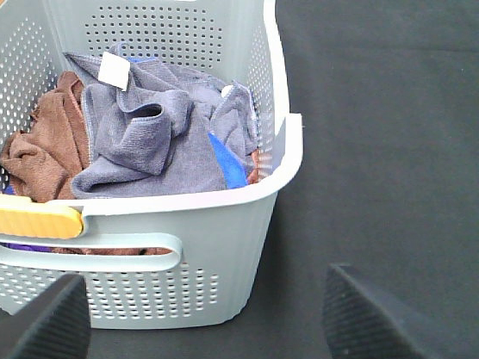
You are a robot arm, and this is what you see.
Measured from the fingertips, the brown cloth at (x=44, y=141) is 35.3 cm away.
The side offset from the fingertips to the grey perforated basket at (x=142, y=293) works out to 4.0 cm left.
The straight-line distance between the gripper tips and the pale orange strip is 14.4 cm.
